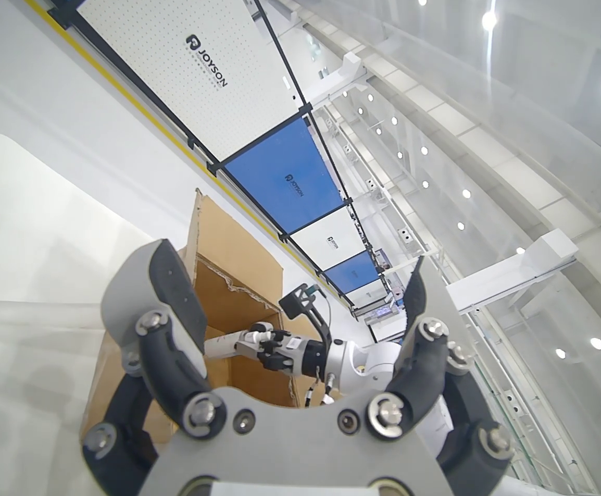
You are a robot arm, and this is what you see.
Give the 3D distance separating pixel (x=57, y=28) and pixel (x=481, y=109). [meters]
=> They're about 6.382 meters apart.
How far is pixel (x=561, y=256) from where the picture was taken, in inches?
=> 162.9 inches, roughly.
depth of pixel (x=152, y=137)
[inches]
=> It's about 70.7 inches away.
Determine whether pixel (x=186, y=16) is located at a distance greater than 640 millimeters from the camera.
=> Yes
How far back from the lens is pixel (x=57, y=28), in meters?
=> It's 1.343 meters away.
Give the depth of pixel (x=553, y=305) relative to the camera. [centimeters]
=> Depth: 483.4 centimeters.
